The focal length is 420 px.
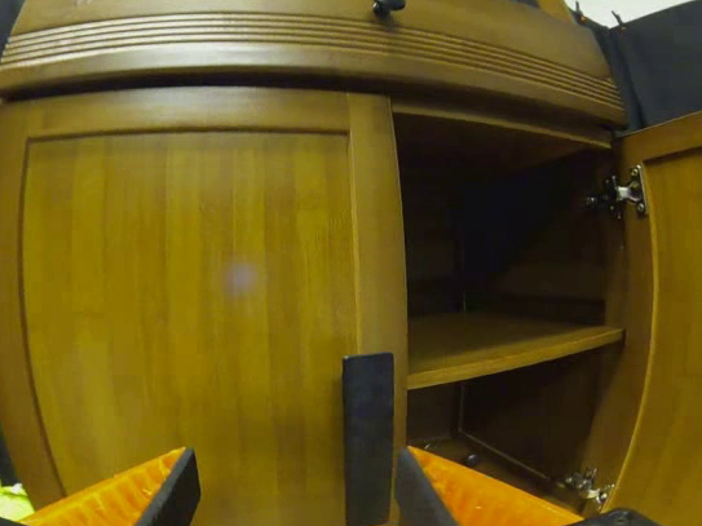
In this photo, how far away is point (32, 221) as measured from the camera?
185 mm

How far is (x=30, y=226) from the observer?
18.4 centimetres

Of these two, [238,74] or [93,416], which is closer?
[93,416]

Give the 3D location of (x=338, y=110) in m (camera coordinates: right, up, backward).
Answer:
(-0.006, 0.112, -0.252)

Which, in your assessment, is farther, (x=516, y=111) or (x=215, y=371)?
(x=516, y=111)

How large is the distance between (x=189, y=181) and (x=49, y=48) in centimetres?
15.6

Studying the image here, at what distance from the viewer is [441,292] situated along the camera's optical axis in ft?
2.178

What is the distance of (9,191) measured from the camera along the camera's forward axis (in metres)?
0.178

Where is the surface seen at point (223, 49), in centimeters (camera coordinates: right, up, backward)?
(-7.7, 15.7, -22.4)

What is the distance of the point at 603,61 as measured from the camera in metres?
0.346

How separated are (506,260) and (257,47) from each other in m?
0.462

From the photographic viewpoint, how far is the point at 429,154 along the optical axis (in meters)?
0.425

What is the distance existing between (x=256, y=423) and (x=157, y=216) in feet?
0.499

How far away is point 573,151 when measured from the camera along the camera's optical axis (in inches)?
15.33

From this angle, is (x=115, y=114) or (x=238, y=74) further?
(x=238, y=74)

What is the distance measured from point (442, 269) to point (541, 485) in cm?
42.1

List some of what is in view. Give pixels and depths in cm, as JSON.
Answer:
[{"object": "drawer knob", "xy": [387, 0], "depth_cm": 24.5}, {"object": "dark vertical handle", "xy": [367, 438], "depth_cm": 21.6}, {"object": "wooden shoe cabinet", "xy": [300, 42], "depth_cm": 24.1}, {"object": "inner shelf", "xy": [506, 345], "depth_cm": 35.2}]

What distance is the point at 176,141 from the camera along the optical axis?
0.218 metres
